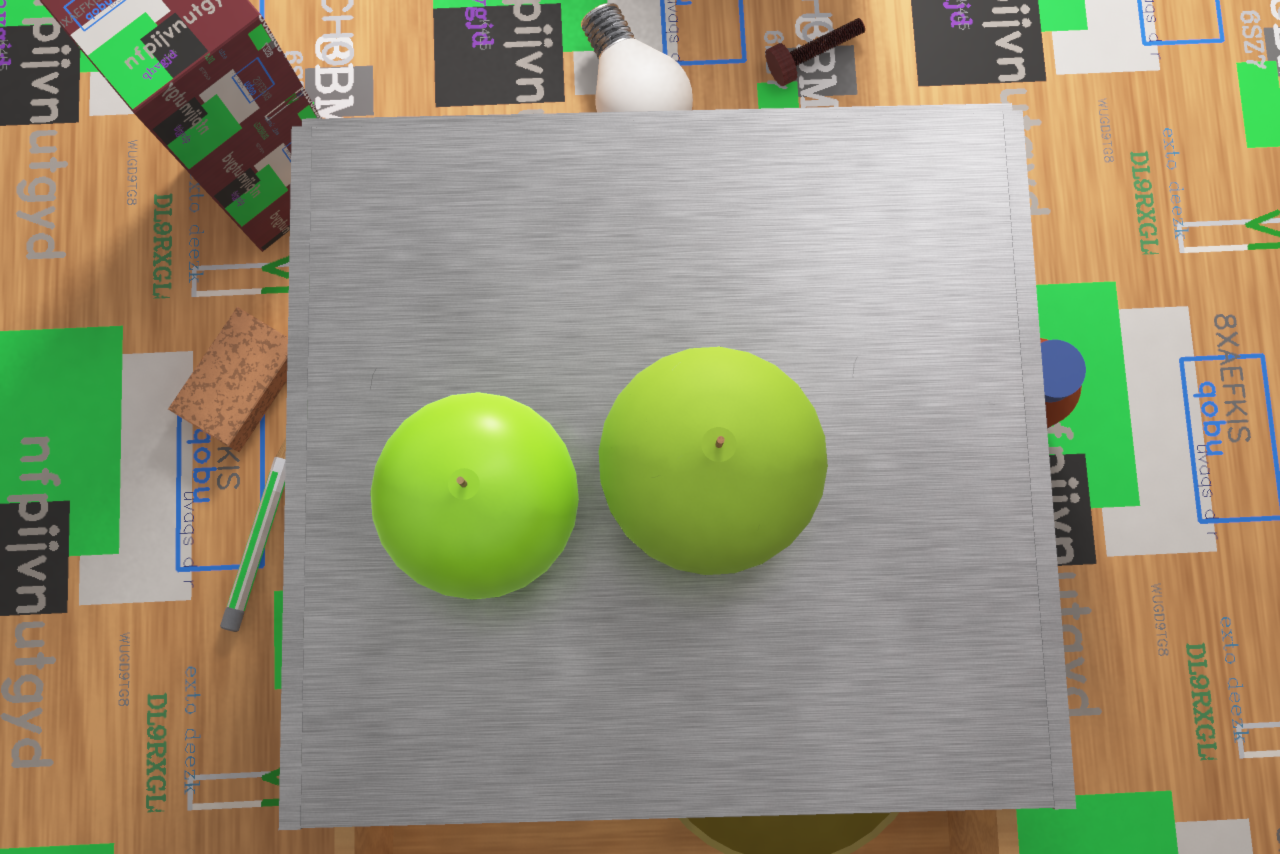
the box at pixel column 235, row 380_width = 4.6 centimeters
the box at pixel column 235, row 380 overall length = 7.0 centimeters
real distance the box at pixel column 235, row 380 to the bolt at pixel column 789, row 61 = 37.4 centimeters
